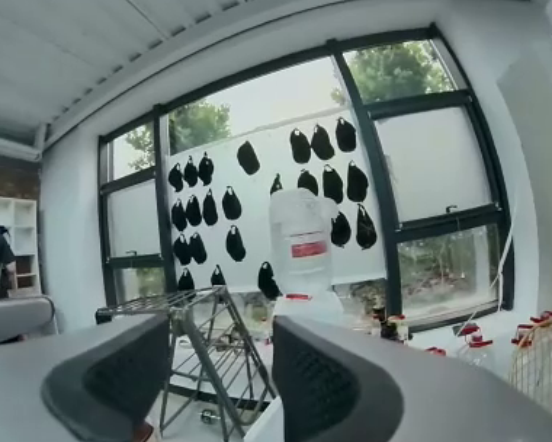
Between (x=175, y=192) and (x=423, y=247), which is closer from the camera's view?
(x=423, y=247)

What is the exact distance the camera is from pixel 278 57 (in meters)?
1.48

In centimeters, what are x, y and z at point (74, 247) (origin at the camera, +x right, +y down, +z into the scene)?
(-195.3, 29.1, 159.9)

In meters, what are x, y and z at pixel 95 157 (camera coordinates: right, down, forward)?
(-1.890, -0.679, 1.780)

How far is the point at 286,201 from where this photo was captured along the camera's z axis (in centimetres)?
93.1

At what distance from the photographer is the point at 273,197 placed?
100.2 centimetres

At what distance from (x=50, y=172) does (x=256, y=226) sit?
8.592ft

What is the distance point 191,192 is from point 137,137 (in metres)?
0.94

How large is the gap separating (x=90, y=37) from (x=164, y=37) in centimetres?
57.6

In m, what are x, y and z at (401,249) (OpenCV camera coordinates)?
(0.821, 0.184, 1.389)

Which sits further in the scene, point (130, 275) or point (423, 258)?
point (130, 275)

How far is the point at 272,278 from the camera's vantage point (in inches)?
61.18

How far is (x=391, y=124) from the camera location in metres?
1.35

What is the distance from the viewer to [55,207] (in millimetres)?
1697

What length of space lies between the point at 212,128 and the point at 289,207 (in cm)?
114.8

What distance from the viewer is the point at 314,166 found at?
1482 millimetres

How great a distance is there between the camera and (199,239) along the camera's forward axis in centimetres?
166.1

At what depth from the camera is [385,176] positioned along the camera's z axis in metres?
1.33

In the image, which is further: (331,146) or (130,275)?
(130,275)

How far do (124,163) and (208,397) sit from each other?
225.2 cm

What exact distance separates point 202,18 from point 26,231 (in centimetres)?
282.6
